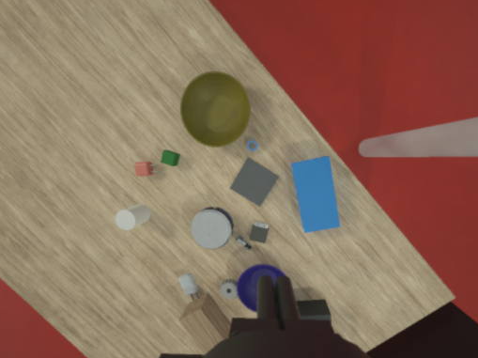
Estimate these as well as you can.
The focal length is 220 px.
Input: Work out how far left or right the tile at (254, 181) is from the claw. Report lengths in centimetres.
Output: left by 2.2 centimeters
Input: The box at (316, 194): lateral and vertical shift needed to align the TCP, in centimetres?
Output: right by 9.4 centimeters; up by 2.4 centimeters
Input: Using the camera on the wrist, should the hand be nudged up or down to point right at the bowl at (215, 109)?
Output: up
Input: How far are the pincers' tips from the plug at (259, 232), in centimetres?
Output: ~31.4 centimeters
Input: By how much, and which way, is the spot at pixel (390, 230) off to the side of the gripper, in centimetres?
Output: right by 25.4 centimeters
